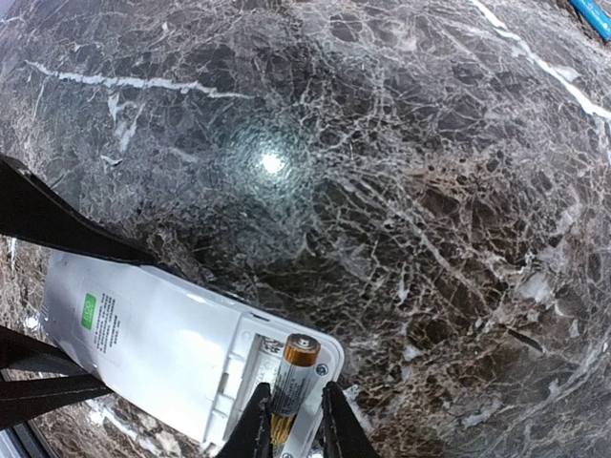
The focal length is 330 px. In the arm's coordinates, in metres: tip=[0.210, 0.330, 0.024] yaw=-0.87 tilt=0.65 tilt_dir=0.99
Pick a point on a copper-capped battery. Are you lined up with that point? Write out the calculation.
Copper-capped battery: pixel (302, 348)
Going straight down, the gripper lands at: (307, 381)
Offset right in the image ≈ 0.003 m
Offset up in the image ≈ 0.017 m
Image right, in the arm's axes = (cos(yaw), sin(yaw)) = (cos(-0.87), sin(-0.87)) = (0.645, -0.764)
Image up, in the arm's axes = (-sin(yaw), cos(yaw)) = (0.764, 0.645)
Move = offset right * image right + offset up * image up = 0.003 * (0.645, -0.764) + 0.017 * (0.764, 0.645) = (0.015, 0.009) m
New position = tip + move = (0.210, 0.330) + (0.015, 0.009) = (0.225, 0.339) m
Length of the move = sqrt(0.015^2 + 0.009^2) = 0.017 m
Lined up (within 0.02 m)? 0.017 < 0.02, so yes
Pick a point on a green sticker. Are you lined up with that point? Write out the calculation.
Green sticker: pixel (90, 300)
Going straight down, the gripper lands at: (307, 381)
Offset right in the image ≈ -0.088 m
Offset up in the image ≈ 0.027 m
Image right, in the arm's axes = (cos(yaw), sin(yaw)) = (cos(-0.87), sin(-0.87)) = (0.645, -0.764)
Image up, in the arm's axes = (-sin(yaw), cos(yaw)) = (0.764, 0.645)
Move = offset right * image right + offset up * image up = -0.088 * (0.645, -0.764) + 0.027 * (0.764, 0.645) = (-0.036, 0.085) m
New position = tip + move = (0.210, 0.330) + (-0.036, 0.085) = (0.174, 0.415) m
Length of the move = sqrt((-0.036)^2 + 0.085^2) = 0.092 m
Lined up (within 0.02 m)? 0.092 >= 0.02, so no
